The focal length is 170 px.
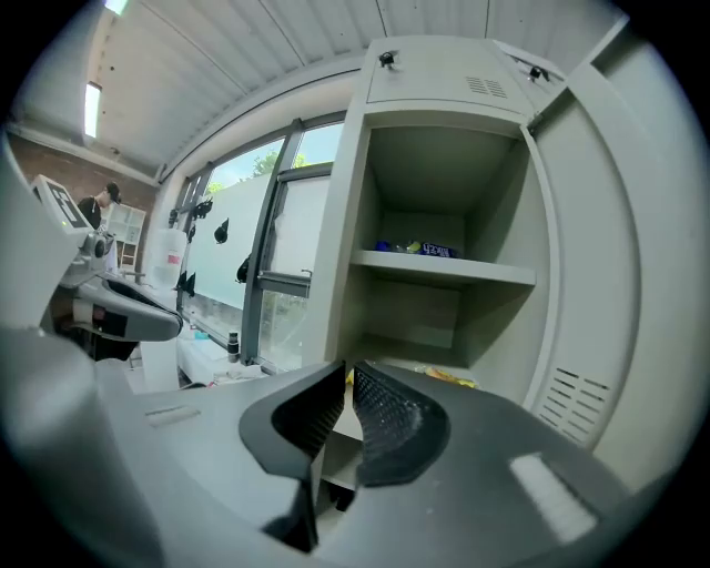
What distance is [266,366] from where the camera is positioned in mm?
1072

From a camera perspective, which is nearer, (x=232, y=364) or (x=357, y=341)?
(x=357, y=341)

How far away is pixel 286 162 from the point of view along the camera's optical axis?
1.157m

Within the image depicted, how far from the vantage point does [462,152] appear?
0.751 ft

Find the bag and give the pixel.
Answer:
[448,378]

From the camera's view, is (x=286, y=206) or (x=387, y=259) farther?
(x=286, y=206)

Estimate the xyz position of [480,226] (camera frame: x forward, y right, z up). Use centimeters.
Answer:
(36.4, 33.3, 14.1)

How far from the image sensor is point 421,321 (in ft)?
1.725

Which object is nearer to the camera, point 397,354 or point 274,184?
point 397,354

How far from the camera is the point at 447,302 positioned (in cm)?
50.2

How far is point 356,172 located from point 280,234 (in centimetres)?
110.4

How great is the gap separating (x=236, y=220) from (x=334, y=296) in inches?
66.26

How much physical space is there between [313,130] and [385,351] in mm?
1775

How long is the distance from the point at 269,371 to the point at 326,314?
3.946ft

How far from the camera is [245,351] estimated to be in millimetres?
1074

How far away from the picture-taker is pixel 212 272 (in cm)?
141.9

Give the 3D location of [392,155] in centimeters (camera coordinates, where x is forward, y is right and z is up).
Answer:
(27.9, 7.7, 24.3)

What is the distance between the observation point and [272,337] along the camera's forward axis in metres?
1.149
